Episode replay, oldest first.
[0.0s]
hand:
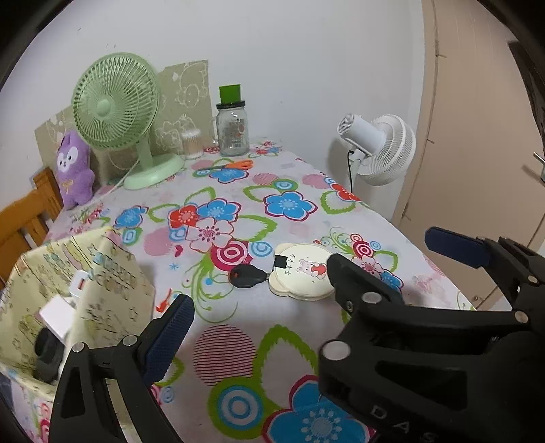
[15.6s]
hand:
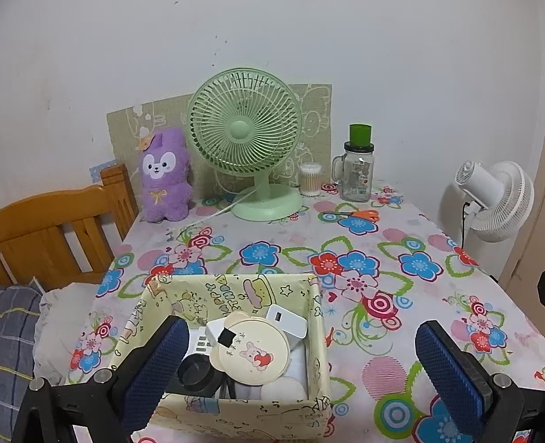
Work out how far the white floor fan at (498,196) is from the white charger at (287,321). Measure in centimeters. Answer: 79.7
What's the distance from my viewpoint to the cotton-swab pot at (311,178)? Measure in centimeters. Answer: 68.5
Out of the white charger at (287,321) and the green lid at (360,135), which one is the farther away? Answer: green lid
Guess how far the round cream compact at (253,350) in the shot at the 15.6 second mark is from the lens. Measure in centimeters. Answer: 24.9
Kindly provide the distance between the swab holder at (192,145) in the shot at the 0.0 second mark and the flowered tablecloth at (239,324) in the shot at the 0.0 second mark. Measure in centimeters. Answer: 48.8
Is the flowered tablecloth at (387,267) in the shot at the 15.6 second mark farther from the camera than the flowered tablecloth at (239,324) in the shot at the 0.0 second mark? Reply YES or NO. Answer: YES
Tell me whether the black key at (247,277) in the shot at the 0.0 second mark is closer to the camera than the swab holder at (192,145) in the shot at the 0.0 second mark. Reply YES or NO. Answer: YES
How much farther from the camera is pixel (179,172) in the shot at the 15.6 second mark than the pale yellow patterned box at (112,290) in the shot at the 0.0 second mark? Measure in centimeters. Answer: 49.5
